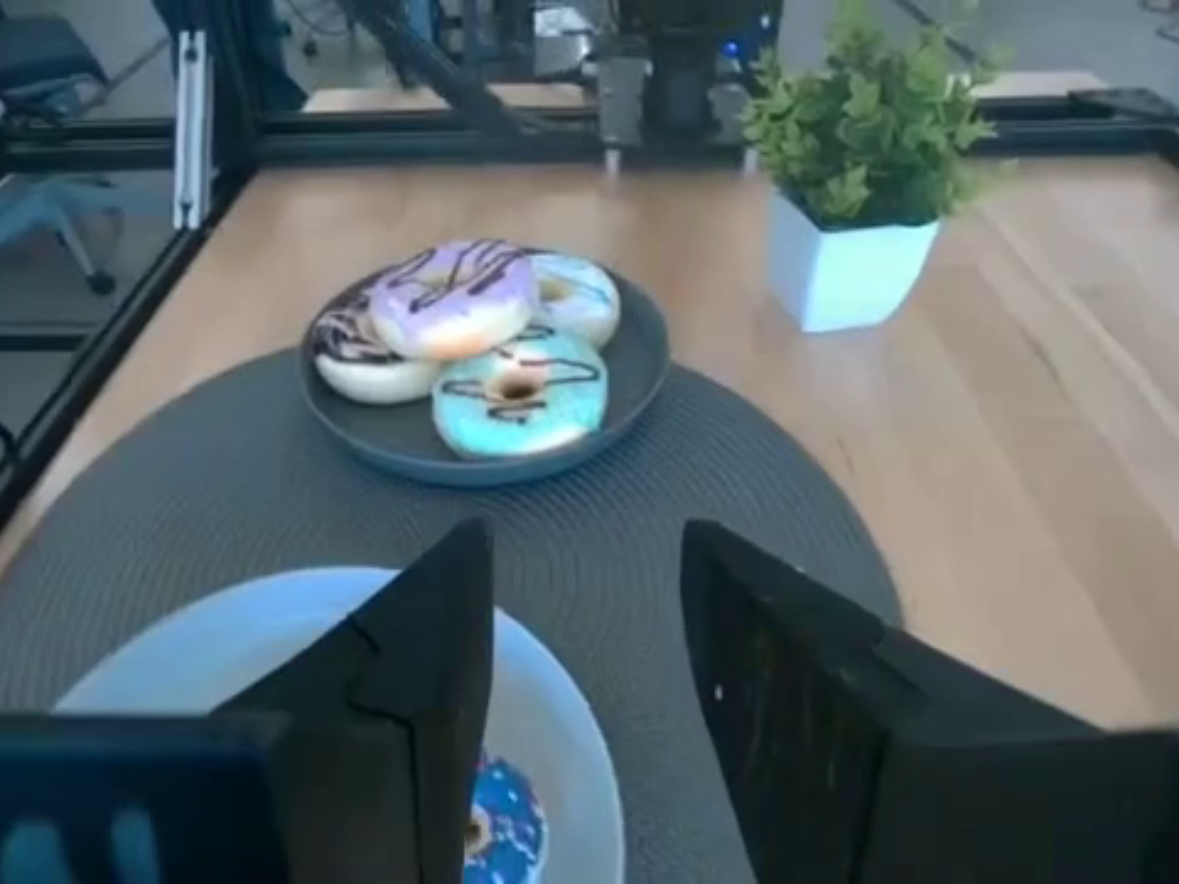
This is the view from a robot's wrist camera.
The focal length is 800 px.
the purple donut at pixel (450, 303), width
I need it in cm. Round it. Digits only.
8
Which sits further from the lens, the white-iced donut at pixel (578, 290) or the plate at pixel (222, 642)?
white-iced donut
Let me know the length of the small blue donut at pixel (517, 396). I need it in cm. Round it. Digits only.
8
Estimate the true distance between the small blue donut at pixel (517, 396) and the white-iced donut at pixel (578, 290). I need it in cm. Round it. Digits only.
9
